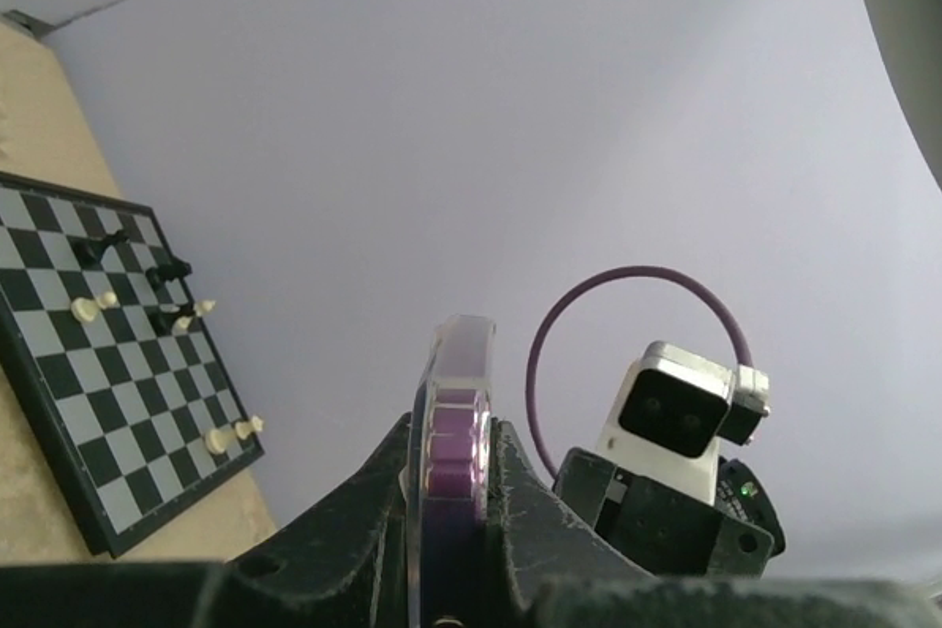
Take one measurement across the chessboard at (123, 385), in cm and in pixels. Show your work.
True span ≈ 31.3 cm
Endpoints: (25, 178), (183, 509)
Span in the image = √((183 − 25)² + (509 − 178)²) = 367 px
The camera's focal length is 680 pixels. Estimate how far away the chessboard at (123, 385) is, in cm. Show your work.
Depth = focal length × true span / span in the image = 680 × 31.3 / 367 = 58.0 cm
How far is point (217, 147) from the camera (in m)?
0.80
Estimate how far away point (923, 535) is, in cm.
81.3
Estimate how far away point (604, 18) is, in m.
0.81
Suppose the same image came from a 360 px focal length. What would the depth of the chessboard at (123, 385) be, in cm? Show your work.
Depth = focal length × true span / span in the image = 360 × 31.3 / 367 = 30.7 cm
